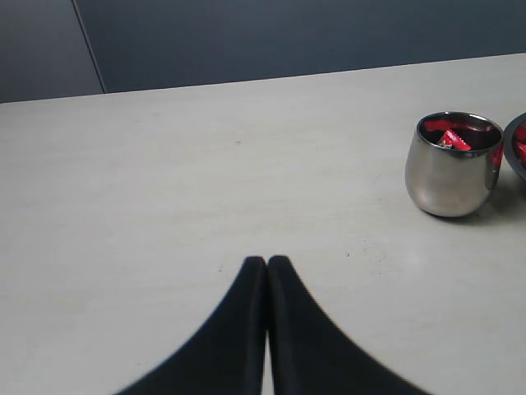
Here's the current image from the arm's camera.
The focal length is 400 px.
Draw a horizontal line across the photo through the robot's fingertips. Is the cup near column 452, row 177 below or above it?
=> above
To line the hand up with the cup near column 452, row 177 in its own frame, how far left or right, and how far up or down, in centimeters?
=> 16.4 cm right, 5.1 cm down
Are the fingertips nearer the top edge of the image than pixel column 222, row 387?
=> yes
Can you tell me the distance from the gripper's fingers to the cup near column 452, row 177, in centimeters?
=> about 28.7 cm
